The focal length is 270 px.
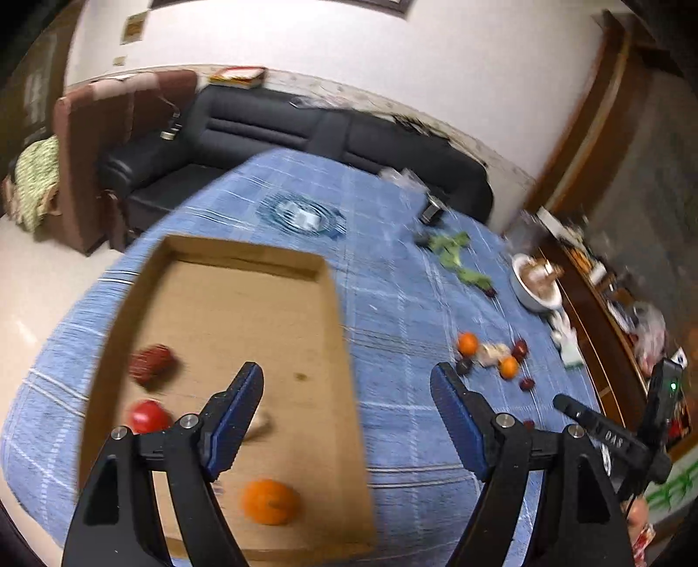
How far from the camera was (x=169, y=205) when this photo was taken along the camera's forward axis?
910mm

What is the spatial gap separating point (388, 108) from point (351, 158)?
440 millimetres

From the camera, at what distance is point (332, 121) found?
1162 mm

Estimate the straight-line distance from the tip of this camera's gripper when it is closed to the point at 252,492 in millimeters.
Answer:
113

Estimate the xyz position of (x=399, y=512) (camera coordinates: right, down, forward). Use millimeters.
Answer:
(45, 189, 172)

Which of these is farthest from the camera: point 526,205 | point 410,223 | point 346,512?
point 526,205

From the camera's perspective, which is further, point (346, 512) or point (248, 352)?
point (248, 352)

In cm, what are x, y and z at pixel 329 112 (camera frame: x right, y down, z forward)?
(-9.2, -93.3, 115.3)

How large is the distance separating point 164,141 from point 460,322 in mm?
1596

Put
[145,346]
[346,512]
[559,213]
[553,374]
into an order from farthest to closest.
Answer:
[559,213] > [553,374] > [145,346] > [346,512]

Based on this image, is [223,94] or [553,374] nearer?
[553,374]

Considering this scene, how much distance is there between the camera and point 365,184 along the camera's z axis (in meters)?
0.639

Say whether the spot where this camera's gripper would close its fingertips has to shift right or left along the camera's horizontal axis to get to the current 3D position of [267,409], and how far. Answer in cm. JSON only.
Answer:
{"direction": "left", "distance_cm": 6.7}

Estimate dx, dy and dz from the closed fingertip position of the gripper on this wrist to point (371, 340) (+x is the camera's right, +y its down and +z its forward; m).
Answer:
(0.028, 0.019, 0.174)

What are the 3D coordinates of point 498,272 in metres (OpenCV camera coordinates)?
(0.349, -0.048, 0.551)

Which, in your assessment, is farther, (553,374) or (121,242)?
(121,242)

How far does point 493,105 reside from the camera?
1141 mm

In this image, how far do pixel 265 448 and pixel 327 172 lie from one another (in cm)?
60.2

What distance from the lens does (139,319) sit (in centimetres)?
20.5

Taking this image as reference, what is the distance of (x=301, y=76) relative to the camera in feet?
3.861

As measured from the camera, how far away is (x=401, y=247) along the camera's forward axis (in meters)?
0.471

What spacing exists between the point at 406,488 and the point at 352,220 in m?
0.431

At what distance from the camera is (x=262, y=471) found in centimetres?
16.4

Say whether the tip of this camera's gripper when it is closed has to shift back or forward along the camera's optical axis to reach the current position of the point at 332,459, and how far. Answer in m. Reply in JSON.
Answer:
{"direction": "forward", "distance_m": 0.059}

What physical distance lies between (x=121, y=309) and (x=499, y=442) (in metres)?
0.274

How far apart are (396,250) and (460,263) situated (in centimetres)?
15.3

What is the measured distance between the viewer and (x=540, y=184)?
1144 millimetres
